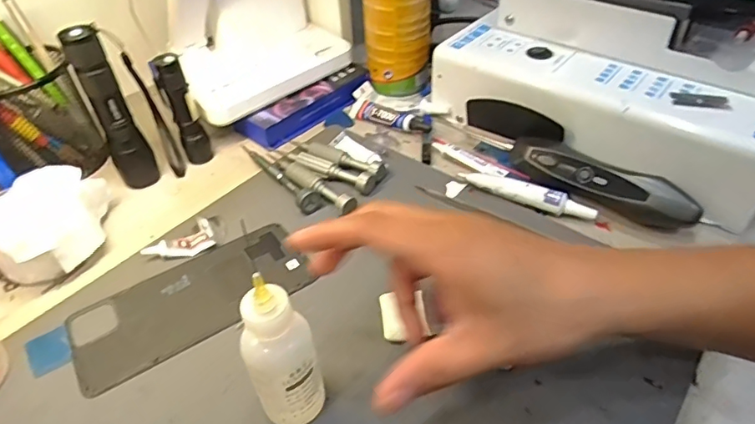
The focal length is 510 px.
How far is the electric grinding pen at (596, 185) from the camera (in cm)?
39.1
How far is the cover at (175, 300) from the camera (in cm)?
34.3
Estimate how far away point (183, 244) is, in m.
0.36
